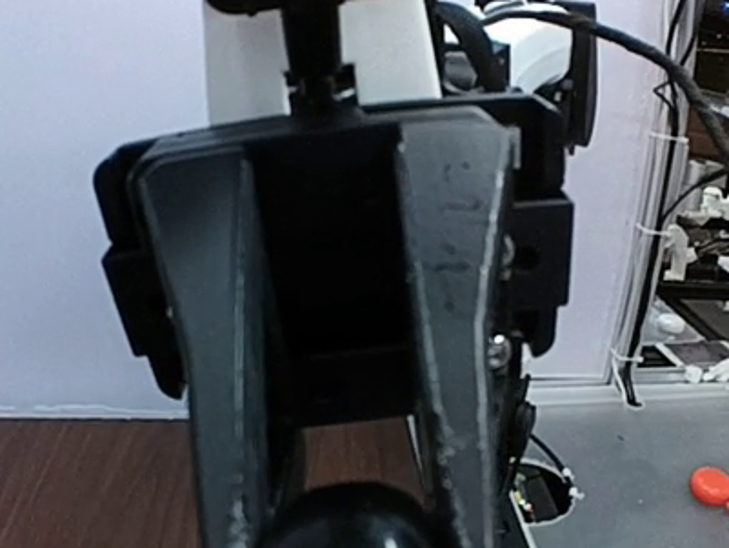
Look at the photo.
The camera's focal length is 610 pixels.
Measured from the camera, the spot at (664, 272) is 1133 millimetres away.
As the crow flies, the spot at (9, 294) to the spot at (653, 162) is 783 millimetres.
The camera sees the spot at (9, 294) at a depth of 666 millimetres.
